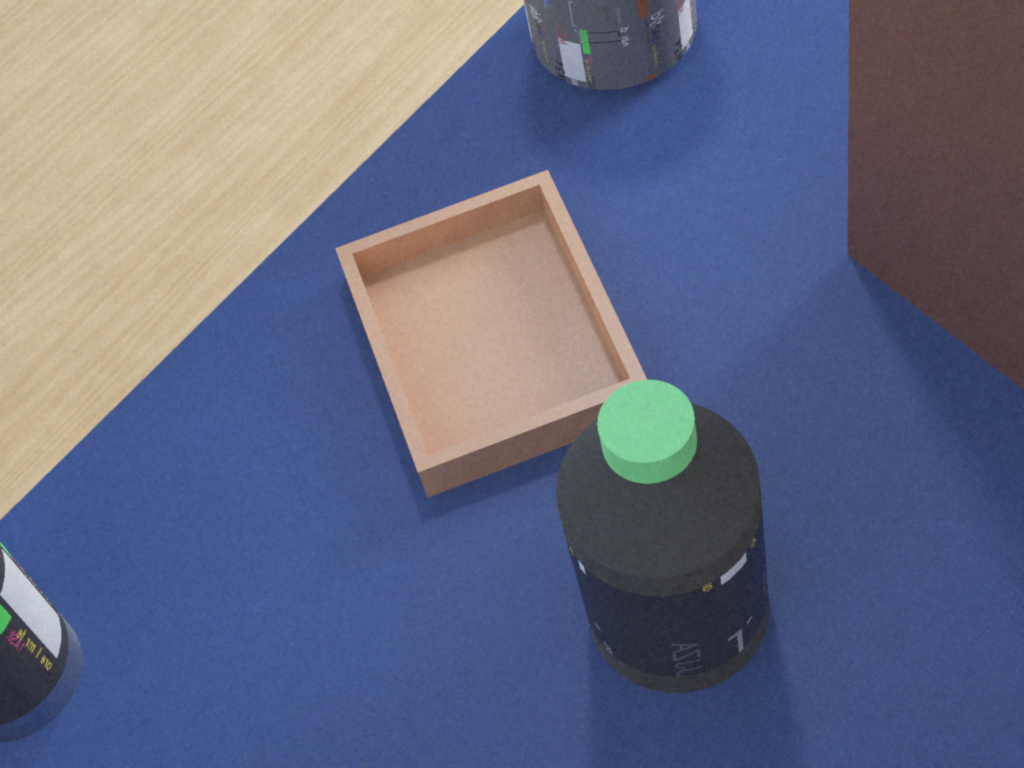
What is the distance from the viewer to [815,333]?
72.5cm

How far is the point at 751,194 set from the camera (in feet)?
2.518

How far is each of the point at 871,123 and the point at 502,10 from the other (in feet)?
4.600

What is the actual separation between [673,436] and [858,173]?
191 millimetres

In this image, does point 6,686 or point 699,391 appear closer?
point 6,686

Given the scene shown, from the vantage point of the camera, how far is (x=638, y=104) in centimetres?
80.4

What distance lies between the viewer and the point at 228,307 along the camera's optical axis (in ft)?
2.551

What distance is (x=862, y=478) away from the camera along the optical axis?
0.686 m

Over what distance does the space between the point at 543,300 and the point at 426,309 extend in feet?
0.163

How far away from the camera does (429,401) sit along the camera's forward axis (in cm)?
73.2

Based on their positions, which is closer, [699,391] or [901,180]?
[901,180]

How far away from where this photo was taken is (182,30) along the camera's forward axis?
6.817ft

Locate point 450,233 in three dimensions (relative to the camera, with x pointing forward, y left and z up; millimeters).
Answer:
(768, 26, 64)

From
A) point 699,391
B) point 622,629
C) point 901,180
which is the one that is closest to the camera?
point 622,629

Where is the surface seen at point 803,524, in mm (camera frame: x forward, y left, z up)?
(680, -110, -53)

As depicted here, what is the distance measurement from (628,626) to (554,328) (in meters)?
0.169

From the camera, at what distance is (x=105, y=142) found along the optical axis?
6.566ft
